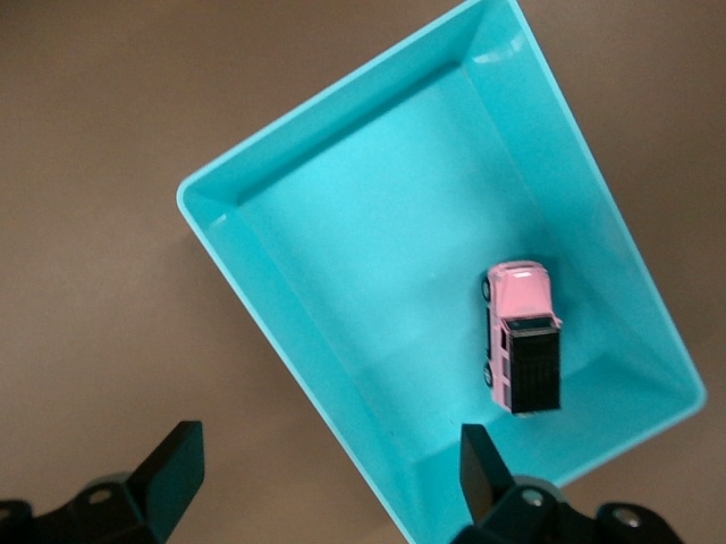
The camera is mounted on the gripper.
Which is the far one, the point at (x=6, y=315) or the jeep @ (x=521, y=334)?
The point at (x=6, y=315)
Along the viewing direction, how far away is the point at (x=401, y=93)?
Approx. 354 millimetres
Is the point at (x=230, y=221) less than 500 millimetres away from where the picture was taken?
Yes
How far away from the viewer does the point at (x=66, y=424) sit?
Approx. 419 millimetres
What's the difference between how far the point at (x=436, y=109) is and how far the point at (x=634, y=513) is from the camera?
Approx. 266 millimetres
Tell me if the point at (x=513, y=285) is nearer to the camera than 600 millimetres.
Yes
